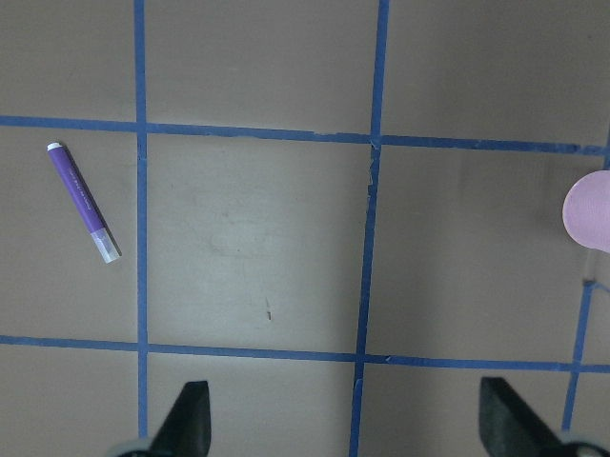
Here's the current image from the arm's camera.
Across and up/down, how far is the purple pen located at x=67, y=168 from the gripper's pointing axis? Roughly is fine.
0.26 m to the left, then 0.09 m up
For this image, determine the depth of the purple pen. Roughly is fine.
approx. 0.45 m
